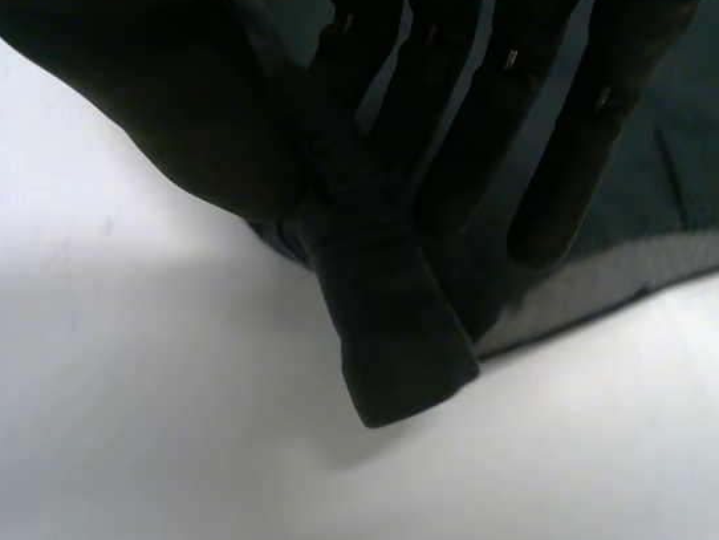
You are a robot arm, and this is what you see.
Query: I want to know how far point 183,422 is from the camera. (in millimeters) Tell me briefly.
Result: From the lens, point 183,422 is about 192 mm away.
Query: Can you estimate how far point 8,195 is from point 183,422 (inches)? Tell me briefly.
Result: Between point 183,422 and point 8,195, the distance is 4.5 in.
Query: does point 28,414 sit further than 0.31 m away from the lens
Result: No
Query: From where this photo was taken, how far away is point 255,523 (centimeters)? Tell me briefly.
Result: Looking through the camera, point 255,523 is about 18.5 cm away.
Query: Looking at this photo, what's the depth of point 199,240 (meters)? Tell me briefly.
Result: The camera sees point 199,240 at a depth of 0.214 m.
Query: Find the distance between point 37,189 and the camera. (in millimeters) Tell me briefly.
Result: The z-distance from the camera to point 37,189 is 212 mm.
